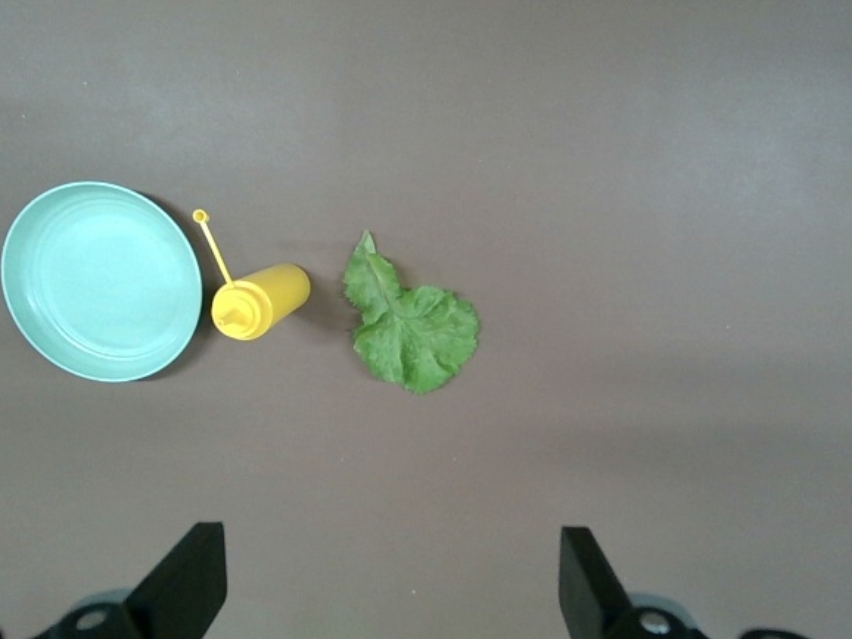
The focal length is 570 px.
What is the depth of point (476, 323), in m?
0.577
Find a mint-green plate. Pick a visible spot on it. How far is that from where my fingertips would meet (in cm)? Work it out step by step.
Where the fingertips would meet: at (398, 540), depth ≈ 16.4 cm
Mint-green plate: at (102, 286), depth ≈ 57.7 cm
Forward = object depth − fingertip depth = 57.7 − 16.4 = 41.3 cm
Right of the fingertips ≈ -32.9 cm
Down from the fingertips ≈ -10.7 cm
Straight-line distance = √(forward² + right² + down²) = √(41.3² + (-32.9)² + (-10.7)²) = 53.9 cm
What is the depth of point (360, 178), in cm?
55.4
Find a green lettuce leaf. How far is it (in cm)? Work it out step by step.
Location: (417, 336)
Edges: (345, 285), (460, 365)
Size in the image = √((460 − 345)² + (365 − 285)²) = 140 px
Actual size ≈ 14.2 cm
Depth = focal length × actual size / size in the image = 570 × 14.2 / 140 = 57.8 cm
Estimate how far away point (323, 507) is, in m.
0.628
